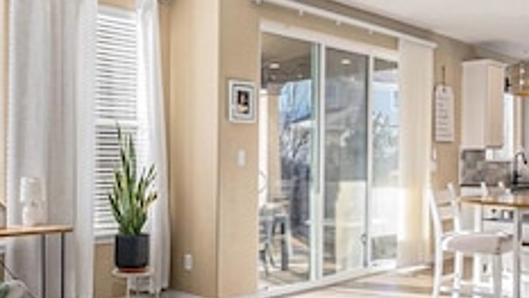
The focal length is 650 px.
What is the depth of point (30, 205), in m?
4.297
